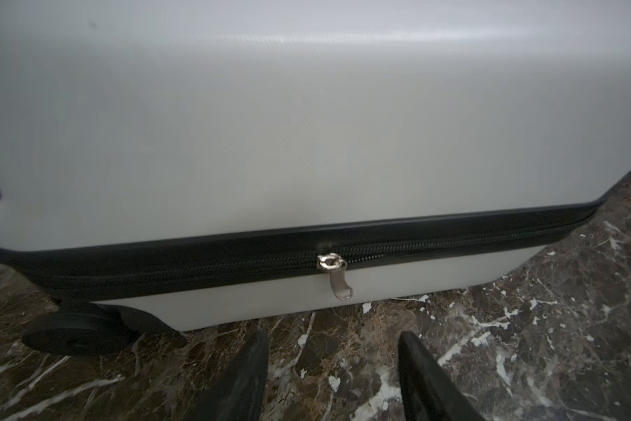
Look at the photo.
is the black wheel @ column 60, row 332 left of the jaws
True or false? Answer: true
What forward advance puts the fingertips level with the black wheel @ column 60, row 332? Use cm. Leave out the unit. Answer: 4.5
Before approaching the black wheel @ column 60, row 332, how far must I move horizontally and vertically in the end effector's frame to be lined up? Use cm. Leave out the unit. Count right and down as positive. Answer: [-18.4, 5.3]
